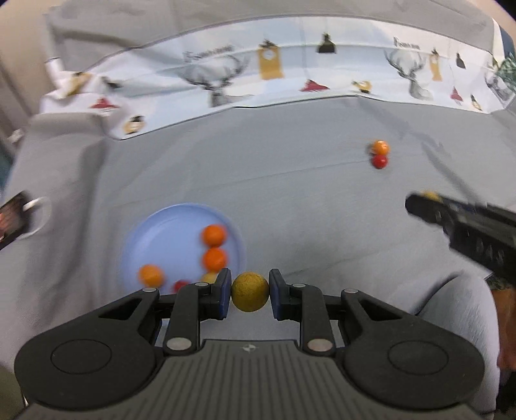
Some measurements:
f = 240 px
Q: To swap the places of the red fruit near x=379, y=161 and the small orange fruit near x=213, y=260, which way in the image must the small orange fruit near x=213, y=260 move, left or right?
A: Right.
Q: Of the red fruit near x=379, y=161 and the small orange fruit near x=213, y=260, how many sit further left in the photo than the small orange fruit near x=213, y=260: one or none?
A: None.
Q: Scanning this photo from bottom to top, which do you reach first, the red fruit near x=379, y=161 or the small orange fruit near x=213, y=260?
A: The small orange fruit.
